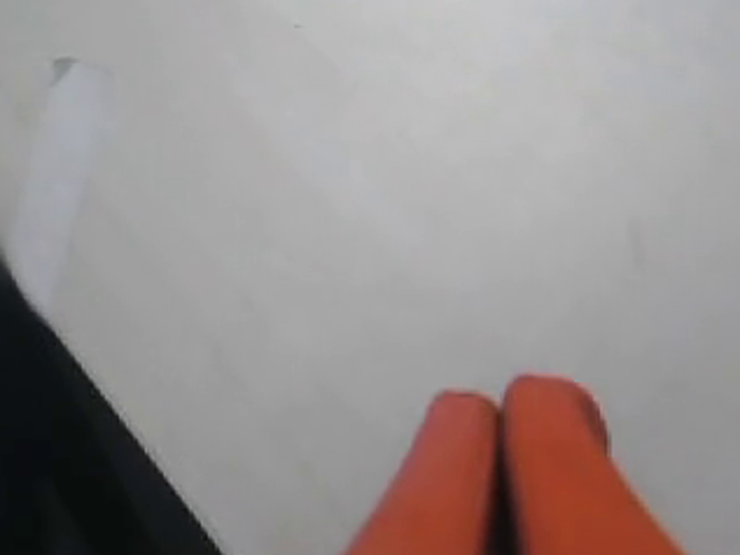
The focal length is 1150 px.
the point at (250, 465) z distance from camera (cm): 27.7
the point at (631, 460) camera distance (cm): 23.6
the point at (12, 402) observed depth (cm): 29.5
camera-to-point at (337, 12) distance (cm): 29.4
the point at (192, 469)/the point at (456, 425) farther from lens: point at (192, 469)
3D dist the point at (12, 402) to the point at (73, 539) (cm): 3.6
